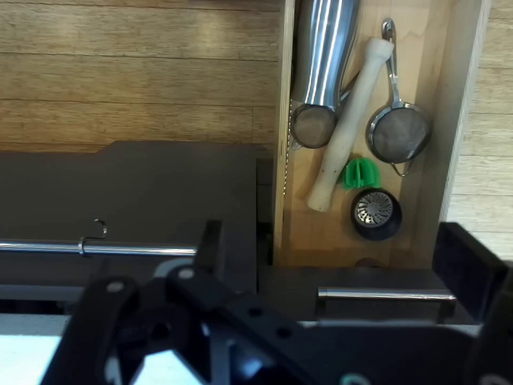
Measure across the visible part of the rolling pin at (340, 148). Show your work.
Real size: about 27.6 cm
Opposite edges: (317, 210), (383, 39)
Apparent size = sqrt((383 - 317)^2 + (210 - 39)^2) = 183 px
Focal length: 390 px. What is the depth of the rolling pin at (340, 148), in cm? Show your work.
Depth = focal length * real size / apparent size = 390 * 27.6 / 183 = 58.8 cm
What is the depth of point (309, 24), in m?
0.531
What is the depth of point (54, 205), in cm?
71.3
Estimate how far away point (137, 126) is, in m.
1.268
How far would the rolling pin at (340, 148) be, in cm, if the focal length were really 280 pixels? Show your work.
Depth = focal length * real size / apparent size = 280 * 27.6 / 183 = 42.2 cm
